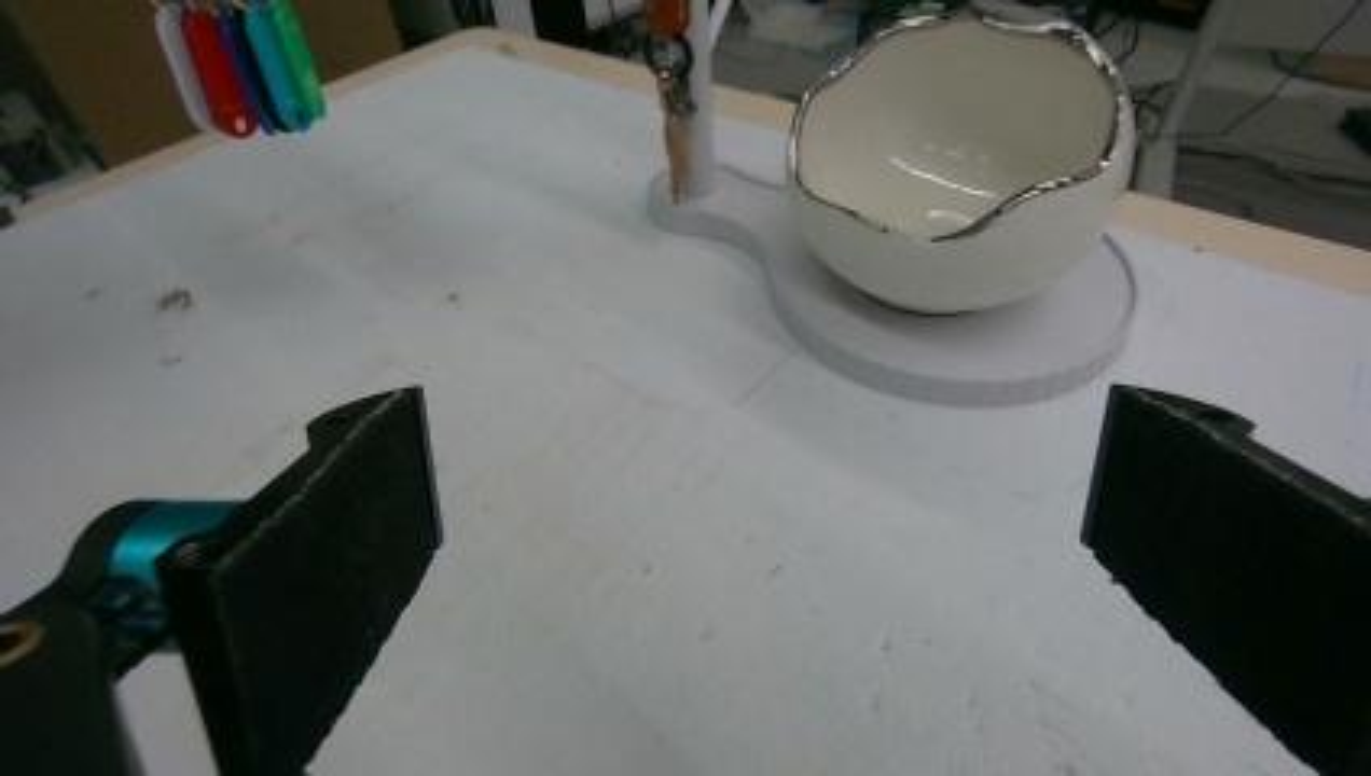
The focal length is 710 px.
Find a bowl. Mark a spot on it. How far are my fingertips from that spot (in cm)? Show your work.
Where the fingertips would meet: pixel (740, 428), depth ≈ 11.2 cm
Bowl: pixel (958, 172), depth ≈ 33.6 cm
Forward = object depth - fingertip depth = 33.6 - 11.2 = 22.4 cm
Right of the fingertips ≈ 12.2 cm
Down from the fingertips ≈ -10.9 cm
Distance = √(forward² + right² + down²) = √(22.4² + 12.2² + (-10.9)²) = 27.7 cm
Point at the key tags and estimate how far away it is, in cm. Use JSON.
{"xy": [244, 63], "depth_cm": 25.6}
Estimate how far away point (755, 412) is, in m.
0.29
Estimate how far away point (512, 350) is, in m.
0.33
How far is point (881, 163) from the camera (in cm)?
33.9
